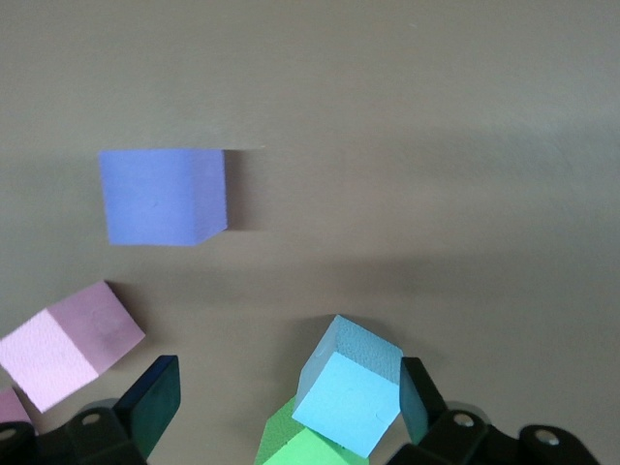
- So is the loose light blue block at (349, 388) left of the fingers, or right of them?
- Pretty sure it's right.
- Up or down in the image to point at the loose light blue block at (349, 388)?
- In the picture, down.
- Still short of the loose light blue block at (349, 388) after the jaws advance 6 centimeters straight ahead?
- Yes.
